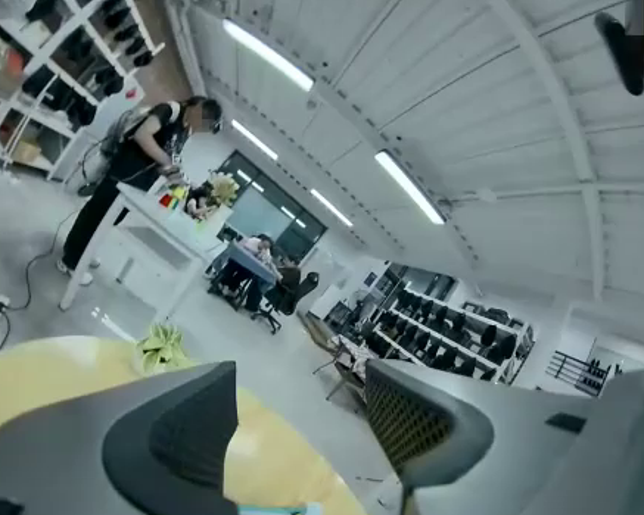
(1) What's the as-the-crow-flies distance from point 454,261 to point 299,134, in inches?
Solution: Looks like 145.6 in.
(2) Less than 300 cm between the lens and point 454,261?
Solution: no
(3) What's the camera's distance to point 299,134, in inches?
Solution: Looks like 145.4 in.
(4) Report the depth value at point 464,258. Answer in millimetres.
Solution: Its depth is about 3330 mm.
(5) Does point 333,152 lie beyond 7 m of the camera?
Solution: no
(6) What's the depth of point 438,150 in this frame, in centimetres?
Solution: It's about 220.3 cm away.
